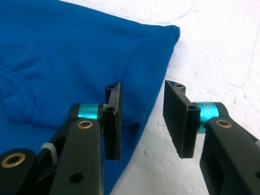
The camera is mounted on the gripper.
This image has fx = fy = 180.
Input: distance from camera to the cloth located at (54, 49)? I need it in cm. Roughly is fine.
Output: about 19 cm
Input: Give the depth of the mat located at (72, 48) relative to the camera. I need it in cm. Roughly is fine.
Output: about 19 cm
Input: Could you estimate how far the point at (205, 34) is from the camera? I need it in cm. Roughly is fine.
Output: about 18 cm
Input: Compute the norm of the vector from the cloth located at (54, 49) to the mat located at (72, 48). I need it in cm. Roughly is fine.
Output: about 2 cm
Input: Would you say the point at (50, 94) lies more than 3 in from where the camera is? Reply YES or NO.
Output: YES
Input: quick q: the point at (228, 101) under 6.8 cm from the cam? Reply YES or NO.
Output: NO
